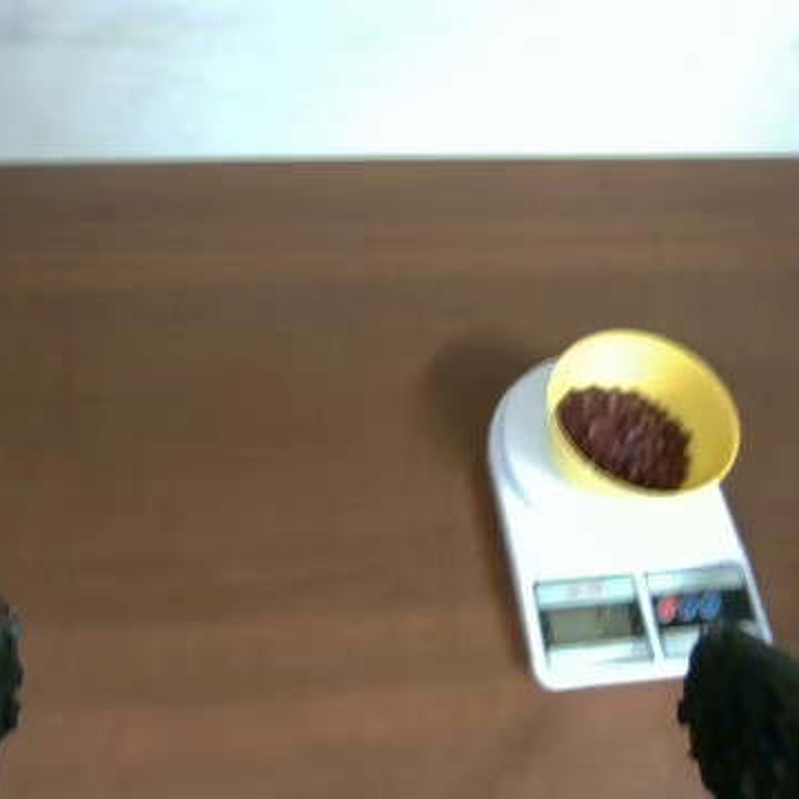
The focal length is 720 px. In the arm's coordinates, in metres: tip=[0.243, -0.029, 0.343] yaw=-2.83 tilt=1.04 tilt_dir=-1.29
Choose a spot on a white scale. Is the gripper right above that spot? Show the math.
White scale: at (633, 573)
Where the gripper would land: below the picture
Gap right in the picture ≈ 0.192 m
Gap up in the picture ≈ 0.137 m
Picture right, in the arm's axes = (cos(yaw), sin(yaw)) = (cos(-2.83), sin(-2.83)) = (-0.952, -0.307)
Picture up, in the arm's axes = (-sin(yaw), cos(yaw)) = (0.307, -0.952)
Move = gap right × picture right + gap up × picture up = 0.192 × (-0.952, -0.307) + 0.137 × (0.307, -0.952) = (-0.141, -0.189) m
New position = tip + move = (0.243, -0.029) + (-0.141, -0.189) = (0.102, -0.218) m
Length of the move = √((-0.141)² + (-0.189)²) = 0.236 m
Lined up (within 0.02 m)? 0.236 ≥ 0.02, so no
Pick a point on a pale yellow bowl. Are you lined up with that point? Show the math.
Pale yellow bowl: at (618, 358)
Where the gripper would land: below the picture
Gap right in the picture ≈ 0.189 m
Gap up in the picture ≈ 0.271 m
Picture right, in the arm's axes = (cos(yaw), sin(yaw)) = (cos(-2.83), sin(-2.83)) = (-0.952, -0.307)
Picture up, in the arm's axes = (-sin(yaw), cos(yaw)) = (0.307, -0.952)
Move = gap right × picture right + gap up × picture up = 0.189 × (-0.952, -0.307) + 0.271 × (0.307, -0.952) = (-0.097, -0.316) m
New position = tip + move = (0.243, -0.029) + (-0.097, -0.316) = (0.146, -0.345) m
Length of the move = √((-0.097)² + (-0.316)²) = 0.331 m
Lined up (within 0.02 m)? 0.331 ≥ 0.02, so no
